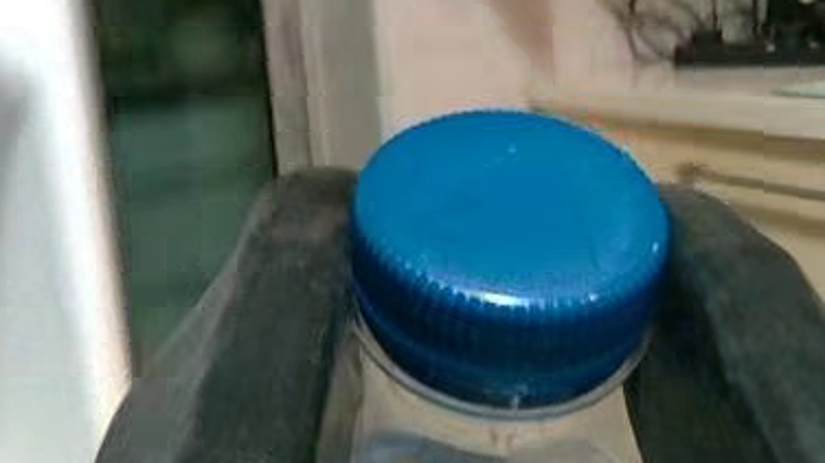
Tell me the width of the blue cap in the real world. (in inches)
1.0
How much distance separates the camera from the blue cap, in inches?
3.0
